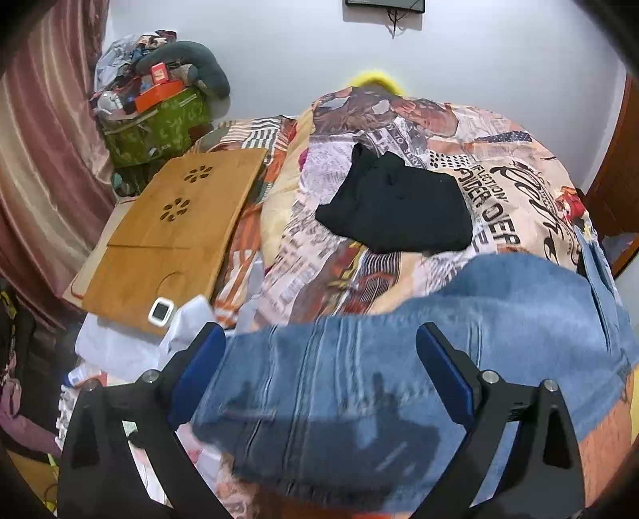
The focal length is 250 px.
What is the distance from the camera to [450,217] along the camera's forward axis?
38.3 centimetres

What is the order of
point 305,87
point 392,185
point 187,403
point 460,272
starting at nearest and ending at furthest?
point 187,403
point 460,272
point 392,185
point 305,87

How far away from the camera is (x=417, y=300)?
0.257 meters

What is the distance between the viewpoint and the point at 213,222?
0.434 metres

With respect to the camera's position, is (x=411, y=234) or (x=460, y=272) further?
(x=411, y=234)

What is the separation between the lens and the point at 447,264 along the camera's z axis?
32.1 centimetres

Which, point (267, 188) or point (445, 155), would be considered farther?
point (267, 188)

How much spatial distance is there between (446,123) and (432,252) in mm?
437

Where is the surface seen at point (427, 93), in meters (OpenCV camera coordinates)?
(0.624, -0.962, 1.097)

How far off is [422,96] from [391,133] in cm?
96.9

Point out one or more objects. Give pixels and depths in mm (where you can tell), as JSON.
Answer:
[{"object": "printed bedspread", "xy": [399, 132], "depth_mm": 524}, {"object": "wooden lap tray", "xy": [172, 232], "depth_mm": 421}, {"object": "pink curtain", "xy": [40, 160]}, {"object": "folded black garment", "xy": [395, 204], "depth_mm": 429}]

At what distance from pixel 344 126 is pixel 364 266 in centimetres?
37.5

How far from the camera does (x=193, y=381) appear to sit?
0.073 metres

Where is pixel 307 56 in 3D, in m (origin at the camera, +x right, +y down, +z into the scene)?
(-0.071, -1.100, 1.006)

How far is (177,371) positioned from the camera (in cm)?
6.8

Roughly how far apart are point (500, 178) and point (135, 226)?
798 millimetres

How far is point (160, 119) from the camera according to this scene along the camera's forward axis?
876 mm

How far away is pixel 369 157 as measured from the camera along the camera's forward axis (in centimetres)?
46.8
